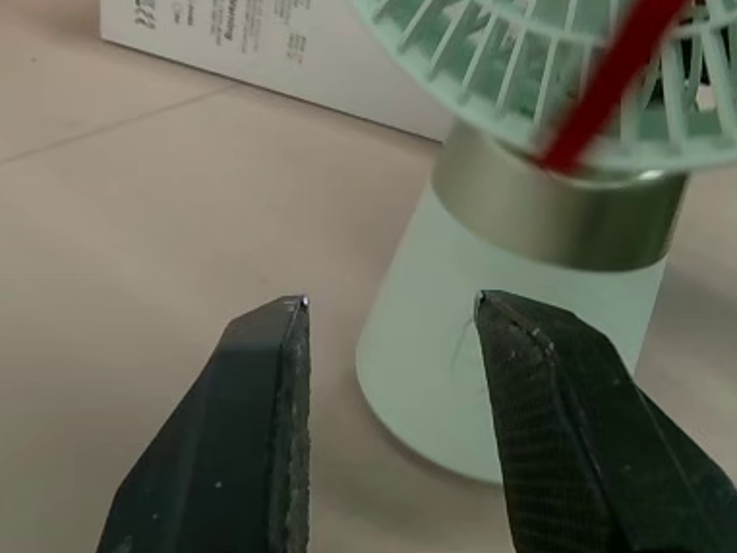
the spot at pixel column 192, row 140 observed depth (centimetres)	36.0
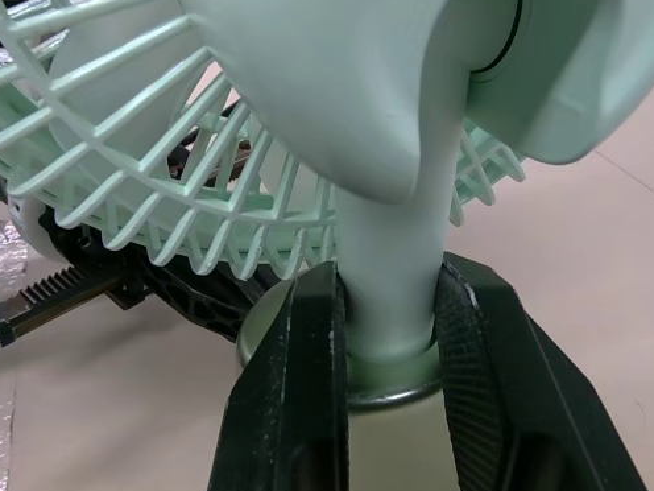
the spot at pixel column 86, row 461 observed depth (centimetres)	19.2
